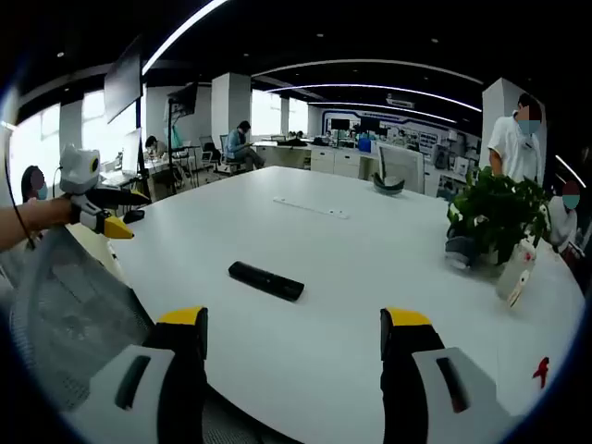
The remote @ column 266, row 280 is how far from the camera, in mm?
Somewhere near 343 millimetres.
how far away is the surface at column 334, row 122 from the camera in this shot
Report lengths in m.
It's roughly 4.566 metres from the lens.
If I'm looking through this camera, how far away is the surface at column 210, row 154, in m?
3.250 metres or so.
